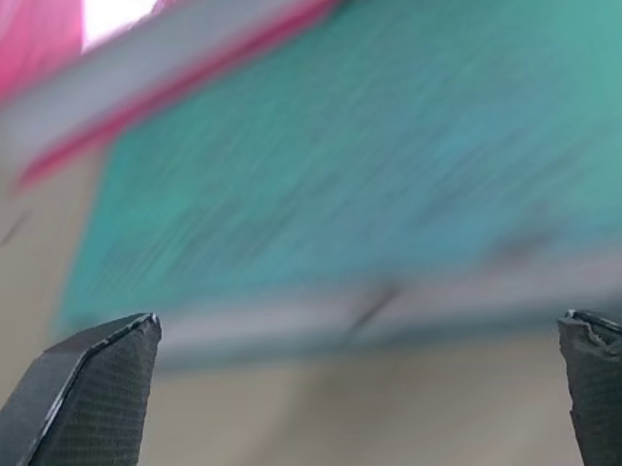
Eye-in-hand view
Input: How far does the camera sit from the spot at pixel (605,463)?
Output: 8.1 centimetres
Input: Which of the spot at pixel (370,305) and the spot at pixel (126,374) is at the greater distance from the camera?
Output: the spot at pixel (370,305)
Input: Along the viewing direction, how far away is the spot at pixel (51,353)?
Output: 7.5 centimetres
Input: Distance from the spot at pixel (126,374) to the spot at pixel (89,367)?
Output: 1.3 centimetres
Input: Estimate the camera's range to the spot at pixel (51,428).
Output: 6.2 centimetres
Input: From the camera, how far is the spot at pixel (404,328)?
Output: 14.2 centimetres
